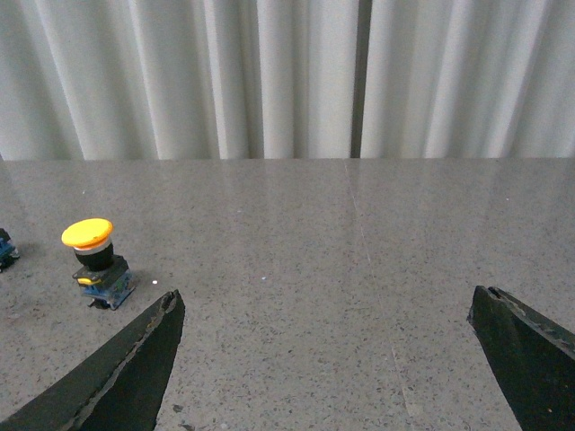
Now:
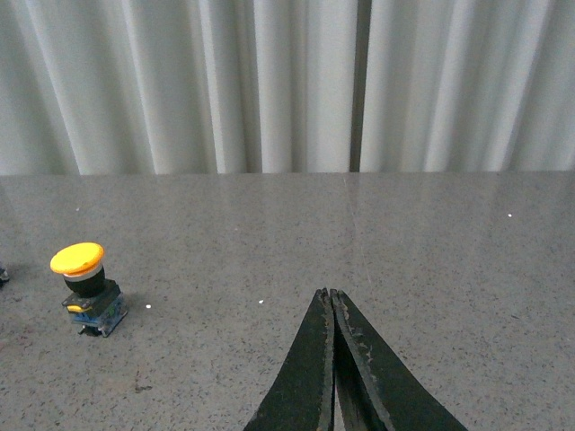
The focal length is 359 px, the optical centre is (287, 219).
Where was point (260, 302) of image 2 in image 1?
[263, 278]
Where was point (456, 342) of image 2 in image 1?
[452, 315]
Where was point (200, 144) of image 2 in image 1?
[203, 130]
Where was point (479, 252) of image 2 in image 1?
[476, 233]
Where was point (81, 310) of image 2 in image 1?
[91, 282]
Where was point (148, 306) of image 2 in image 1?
[155, 282]
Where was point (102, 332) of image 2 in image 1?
[111, 305]
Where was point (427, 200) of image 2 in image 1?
[426, 185]
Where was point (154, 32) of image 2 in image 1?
[157, 18]
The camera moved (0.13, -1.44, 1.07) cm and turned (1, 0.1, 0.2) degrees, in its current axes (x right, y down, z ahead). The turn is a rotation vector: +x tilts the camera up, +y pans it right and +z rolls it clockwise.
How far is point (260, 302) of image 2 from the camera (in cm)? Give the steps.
In image 1: (263, 278)
Lens distortion: small
Corrected for the turn = (263, 278) rotated by (-1, -0.1, -0.2) degrees = (263, 285)
Shift in y = 285 − 302 = -17 px
Pixels from centre = 285 − 219 = 66 px
Depth = (focal length × move down − pixels from centre × move ahead) ÷ shift = (359 × (-1.44) − 66 × 1.07) ÷ (-17) = (-516.96 − 70.62) ÷ (-17) = -587.58 ÷ (-17) = 34.6 cm
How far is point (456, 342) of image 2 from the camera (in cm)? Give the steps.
In image 1: (452, 315)
Lens distortion: small
Corrected for the turn = (452, 315) rotated by (-1, -0.1, -0.2) degrees = (452, 321)
Shift in y = 321 − 342 = -21 px
Pixels from centre = 321 − 219 = 102 px
Depth = (focal length × move down − pixels from centre × move ahead) ÷ shift = (359 × (-1.44) − 102 × 1.07) ÷ (-21) = (-516.96 − 109.14) ÷ (-21) = -626.1 ÷ (-21) = 29.8 cm
